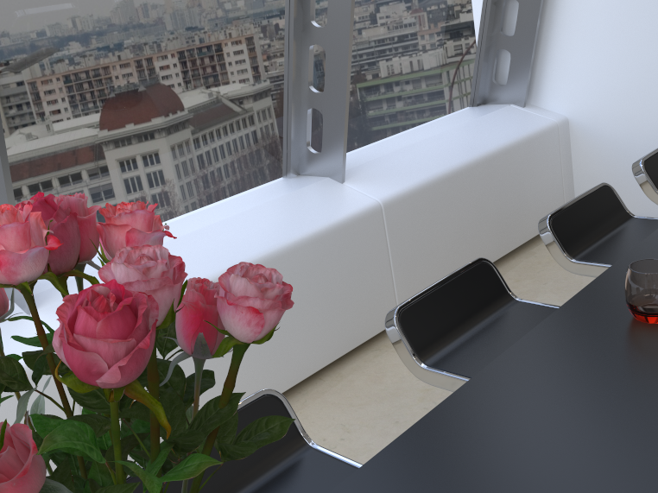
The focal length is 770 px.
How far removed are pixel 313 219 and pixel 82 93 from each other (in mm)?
1058

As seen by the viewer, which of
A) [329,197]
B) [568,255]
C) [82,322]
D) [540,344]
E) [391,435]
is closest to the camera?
[82,322]

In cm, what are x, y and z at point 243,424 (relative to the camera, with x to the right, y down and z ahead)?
(-16, 33, 143)

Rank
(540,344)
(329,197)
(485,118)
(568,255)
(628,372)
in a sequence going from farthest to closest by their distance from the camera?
(485,118), (329,197), (568,255), (540,344), (628,372)

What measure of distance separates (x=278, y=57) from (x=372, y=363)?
4.61 feet

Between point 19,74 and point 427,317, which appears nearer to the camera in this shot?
point 427,317

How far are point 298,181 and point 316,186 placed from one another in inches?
5.7

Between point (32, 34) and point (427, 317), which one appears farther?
point (32, 34)

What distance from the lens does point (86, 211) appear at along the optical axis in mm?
640

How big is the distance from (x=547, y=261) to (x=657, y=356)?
2819 mm

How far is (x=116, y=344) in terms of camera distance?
0.45 metres

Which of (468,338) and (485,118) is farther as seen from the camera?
(485,118)

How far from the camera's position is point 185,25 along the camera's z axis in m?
2.93

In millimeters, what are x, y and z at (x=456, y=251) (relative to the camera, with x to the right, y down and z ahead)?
(632, 25, 3829)

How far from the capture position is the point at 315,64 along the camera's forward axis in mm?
3547

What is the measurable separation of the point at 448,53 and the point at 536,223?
108 centimetres

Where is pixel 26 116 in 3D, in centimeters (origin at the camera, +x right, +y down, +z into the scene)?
(-104, -45, 260)

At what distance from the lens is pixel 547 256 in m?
4.17

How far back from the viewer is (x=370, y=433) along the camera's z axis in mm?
2831

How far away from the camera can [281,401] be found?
58.5 inches

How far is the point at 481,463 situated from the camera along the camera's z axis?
1.15 meters

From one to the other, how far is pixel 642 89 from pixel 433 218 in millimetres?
1433

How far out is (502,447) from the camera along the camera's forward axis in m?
1.18
